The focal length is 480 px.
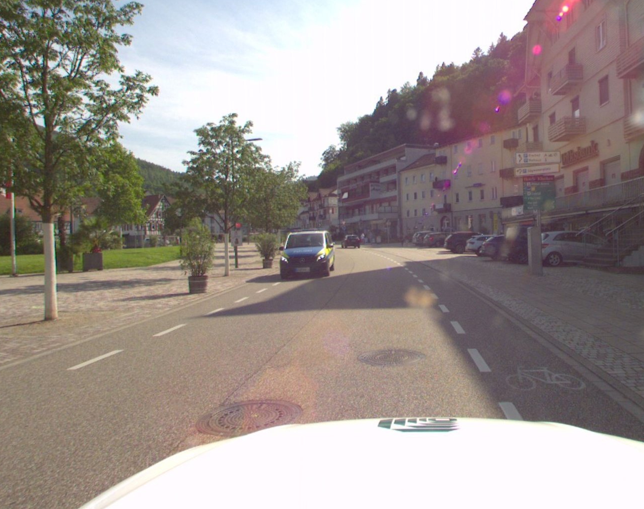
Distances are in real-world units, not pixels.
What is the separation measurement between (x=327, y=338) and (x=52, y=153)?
7.64 metres

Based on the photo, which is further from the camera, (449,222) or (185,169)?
(449,222)

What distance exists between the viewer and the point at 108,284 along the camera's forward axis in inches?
787

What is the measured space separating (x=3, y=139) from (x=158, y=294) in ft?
21.4

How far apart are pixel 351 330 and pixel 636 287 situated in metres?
8.14

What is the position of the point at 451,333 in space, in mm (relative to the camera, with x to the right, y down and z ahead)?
(2060, 1222, 7375)

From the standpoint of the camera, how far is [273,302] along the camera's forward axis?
1246 centimetres

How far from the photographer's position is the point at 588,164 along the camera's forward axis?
28030 mm

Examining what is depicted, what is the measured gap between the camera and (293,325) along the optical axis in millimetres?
8642

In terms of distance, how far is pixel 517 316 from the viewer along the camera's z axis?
853cm

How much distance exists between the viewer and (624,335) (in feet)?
21.1

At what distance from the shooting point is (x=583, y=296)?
10335 mm

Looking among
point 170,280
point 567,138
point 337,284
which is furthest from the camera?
point 567,138

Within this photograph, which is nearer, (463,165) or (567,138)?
(567,138)

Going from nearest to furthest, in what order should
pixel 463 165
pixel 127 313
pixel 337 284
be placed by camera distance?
pixel 127 313 < pixel 337 284 < pixel 463 165

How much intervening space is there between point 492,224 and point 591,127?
1471 inches

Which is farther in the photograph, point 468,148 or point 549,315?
point 468,148

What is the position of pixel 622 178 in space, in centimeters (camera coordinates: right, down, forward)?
(1651, -411, 2387)

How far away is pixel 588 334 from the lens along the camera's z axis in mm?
6699

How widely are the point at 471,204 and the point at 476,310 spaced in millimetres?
61599

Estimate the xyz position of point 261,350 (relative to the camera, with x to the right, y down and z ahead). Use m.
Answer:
(-0.74, 1.27, 6.86)

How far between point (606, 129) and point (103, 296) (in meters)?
26.1

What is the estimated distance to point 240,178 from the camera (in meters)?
21.4
